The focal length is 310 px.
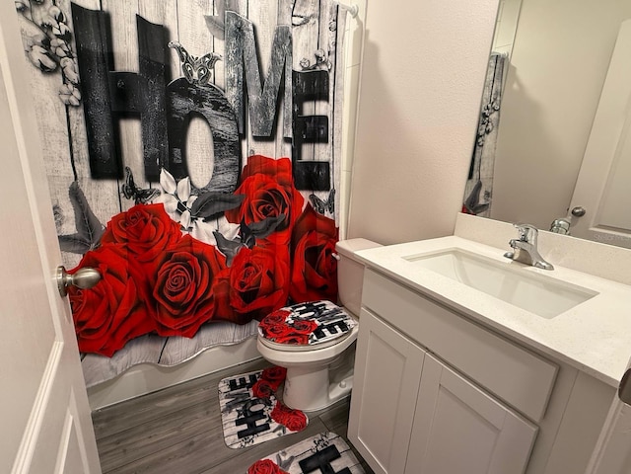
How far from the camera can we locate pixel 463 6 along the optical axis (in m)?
1.14

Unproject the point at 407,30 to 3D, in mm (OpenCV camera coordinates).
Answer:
(400, -895, 1323)

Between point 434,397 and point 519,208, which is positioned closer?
point 434,397

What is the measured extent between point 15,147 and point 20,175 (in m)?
0.04

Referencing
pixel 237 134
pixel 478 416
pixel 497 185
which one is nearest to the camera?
pixel 478 416

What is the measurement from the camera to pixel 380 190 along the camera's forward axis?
1.56 m

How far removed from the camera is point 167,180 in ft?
4.18

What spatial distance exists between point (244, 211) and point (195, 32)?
751 mm

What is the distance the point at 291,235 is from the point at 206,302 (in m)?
0.54

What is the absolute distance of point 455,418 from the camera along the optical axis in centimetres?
77

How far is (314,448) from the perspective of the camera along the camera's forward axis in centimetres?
127

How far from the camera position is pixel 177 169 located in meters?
1.28

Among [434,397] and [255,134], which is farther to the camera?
[255,134]

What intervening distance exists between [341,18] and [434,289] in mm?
1406

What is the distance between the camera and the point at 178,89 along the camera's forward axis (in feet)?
3.99

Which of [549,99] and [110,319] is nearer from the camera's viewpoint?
[549,99]

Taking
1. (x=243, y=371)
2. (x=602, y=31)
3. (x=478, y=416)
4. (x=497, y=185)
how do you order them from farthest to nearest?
(x=243, y=371)
(x=497, y=185)
(x=602, y=31)
(x=478, y=416)

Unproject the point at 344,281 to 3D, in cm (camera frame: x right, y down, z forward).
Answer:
(15, 24, 160)

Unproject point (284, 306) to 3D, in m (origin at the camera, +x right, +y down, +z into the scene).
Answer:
(-0.18, 0.39, 1.72)

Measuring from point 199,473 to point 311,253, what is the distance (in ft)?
3.51

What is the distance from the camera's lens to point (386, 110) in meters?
1.46

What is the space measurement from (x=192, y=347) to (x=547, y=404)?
4.70ft

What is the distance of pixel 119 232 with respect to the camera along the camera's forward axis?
4.05ft
